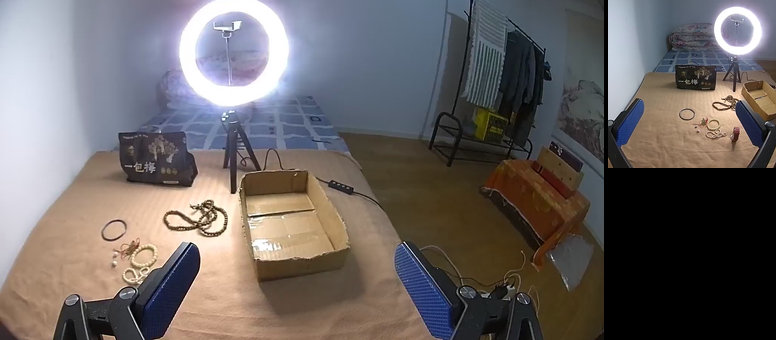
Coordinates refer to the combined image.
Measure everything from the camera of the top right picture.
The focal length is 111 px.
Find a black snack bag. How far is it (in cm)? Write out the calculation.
Position in the image: (696, 77)
Endpoints: (675, 76), (715, 77)
Apparent span = √((715 - 675)² + (77 - 76)²) = 40 px
True span ≈ 23.3 cm
Depth = focal length × true span / apparent span = 111 × 23.3 / 40 = 64.7 cm
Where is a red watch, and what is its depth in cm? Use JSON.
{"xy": [735, 133], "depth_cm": 31.3}
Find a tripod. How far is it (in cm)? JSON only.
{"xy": [734, 70], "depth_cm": 61.1}
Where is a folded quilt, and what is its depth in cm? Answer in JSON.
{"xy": [694, 37], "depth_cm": 130.4}
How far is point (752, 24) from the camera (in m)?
0.474
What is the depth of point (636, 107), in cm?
9.2
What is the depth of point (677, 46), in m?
1.341
